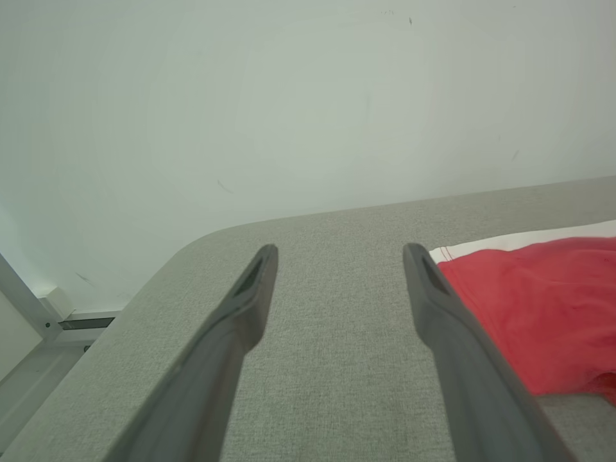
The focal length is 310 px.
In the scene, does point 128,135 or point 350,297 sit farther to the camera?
point 128,135

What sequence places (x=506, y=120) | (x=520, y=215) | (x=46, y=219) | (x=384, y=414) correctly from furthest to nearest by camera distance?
(x=46, y=219), (x=506, y=120), (x=520, y=215), (x=384, y=414)

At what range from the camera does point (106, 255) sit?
848mm

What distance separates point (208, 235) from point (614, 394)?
0.539 m

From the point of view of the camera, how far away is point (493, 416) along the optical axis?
5.6 centimetres

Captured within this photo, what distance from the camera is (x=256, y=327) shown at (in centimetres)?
8.6

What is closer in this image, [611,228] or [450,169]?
[611,228]

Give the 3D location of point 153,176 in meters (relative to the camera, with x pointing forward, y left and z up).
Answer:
(0.716, 0.336, 0.119)

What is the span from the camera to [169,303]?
381 millimetres

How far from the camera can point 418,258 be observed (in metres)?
0.099

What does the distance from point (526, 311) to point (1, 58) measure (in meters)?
0.978

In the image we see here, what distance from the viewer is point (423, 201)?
0.450 metres

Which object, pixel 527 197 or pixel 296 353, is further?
pixel 527 197

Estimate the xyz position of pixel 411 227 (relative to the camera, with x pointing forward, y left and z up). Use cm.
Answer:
(38.9, -13.2, 0.4)

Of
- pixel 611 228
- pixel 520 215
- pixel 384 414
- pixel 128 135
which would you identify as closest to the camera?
pixel 384 414

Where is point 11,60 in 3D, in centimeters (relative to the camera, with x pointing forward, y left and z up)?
(65.3, 59.0, 34.0)

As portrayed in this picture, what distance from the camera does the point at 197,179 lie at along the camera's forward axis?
27.56 inches

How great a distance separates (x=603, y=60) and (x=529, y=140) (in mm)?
165

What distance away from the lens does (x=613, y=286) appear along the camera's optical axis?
0.194 metres

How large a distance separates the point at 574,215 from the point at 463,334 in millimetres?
371

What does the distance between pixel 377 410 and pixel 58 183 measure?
87.6cm

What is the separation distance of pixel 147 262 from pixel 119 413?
640 mm

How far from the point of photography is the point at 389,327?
25.5 centimetres
